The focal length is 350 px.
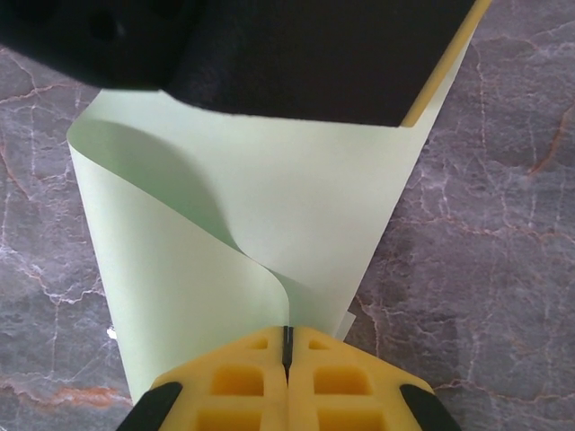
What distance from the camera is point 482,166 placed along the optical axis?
0.090m

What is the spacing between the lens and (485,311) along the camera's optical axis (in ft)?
0.289

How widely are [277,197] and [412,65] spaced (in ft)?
0.186

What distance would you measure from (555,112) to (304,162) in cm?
6.5

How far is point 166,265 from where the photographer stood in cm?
10.2

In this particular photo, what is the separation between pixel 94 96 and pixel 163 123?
1.06 inches

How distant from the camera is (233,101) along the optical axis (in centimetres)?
3.6

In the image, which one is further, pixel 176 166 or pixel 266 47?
pixel 176 166

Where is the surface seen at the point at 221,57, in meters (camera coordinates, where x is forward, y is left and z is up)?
(0.034, 0.007, 0.015)

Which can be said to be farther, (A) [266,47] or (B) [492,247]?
(B) [492,247]

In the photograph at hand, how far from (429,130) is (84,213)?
0.345ft

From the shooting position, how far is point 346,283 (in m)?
0.094

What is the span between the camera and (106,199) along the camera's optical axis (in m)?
0.107

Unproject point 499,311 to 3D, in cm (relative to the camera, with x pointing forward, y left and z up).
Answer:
(8.8, -5.3, -2.5)

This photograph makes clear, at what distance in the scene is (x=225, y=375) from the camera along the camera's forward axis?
0.232 ft

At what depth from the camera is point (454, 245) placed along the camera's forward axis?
0.296ft

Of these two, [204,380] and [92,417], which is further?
[92,417]

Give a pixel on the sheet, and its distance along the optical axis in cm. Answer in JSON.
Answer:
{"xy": [297, 197], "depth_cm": 9.7}
